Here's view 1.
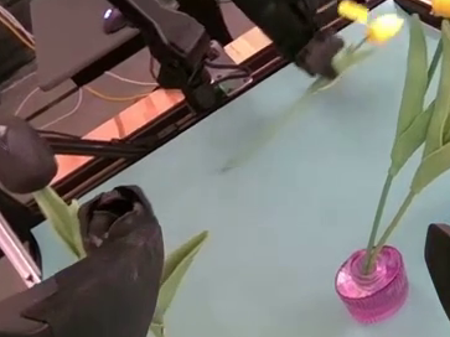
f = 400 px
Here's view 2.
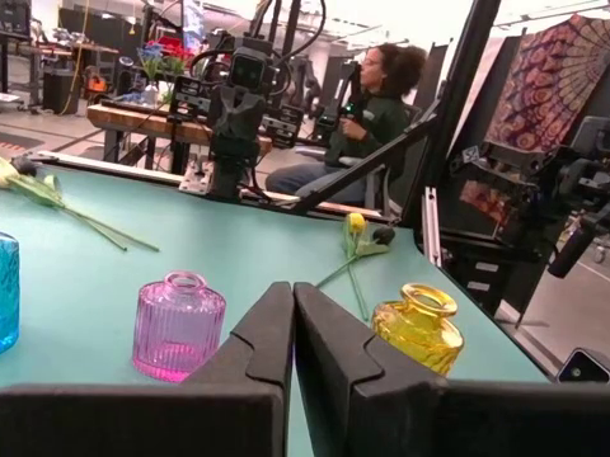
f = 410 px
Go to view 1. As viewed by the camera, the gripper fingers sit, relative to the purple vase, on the left.
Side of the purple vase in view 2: left.
